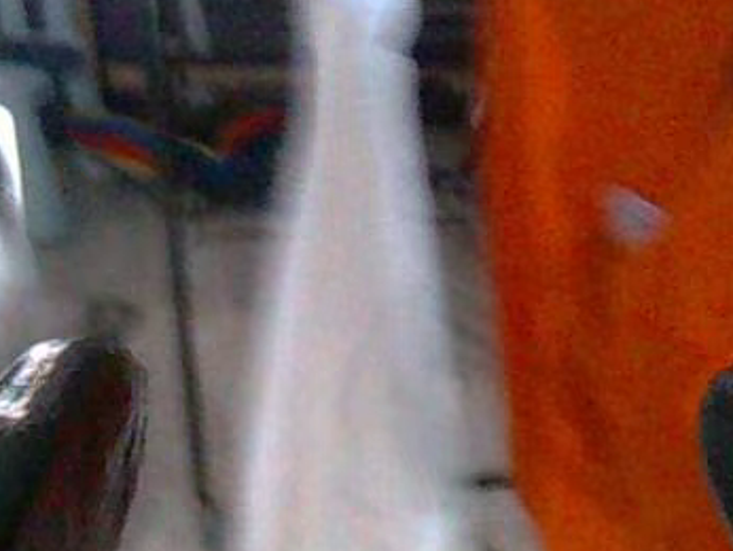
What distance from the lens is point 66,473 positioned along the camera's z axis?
7.3 cm

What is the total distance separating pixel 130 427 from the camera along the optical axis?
0.092 metres

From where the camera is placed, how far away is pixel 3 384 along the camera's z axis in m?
0.082

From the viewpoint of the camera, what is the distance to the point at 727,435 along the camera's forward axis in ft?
0.305

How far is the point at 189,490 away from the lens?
39.00 inches

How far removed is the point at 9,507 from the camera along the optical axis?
0.065m

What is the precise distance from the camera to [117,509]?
0.090 m
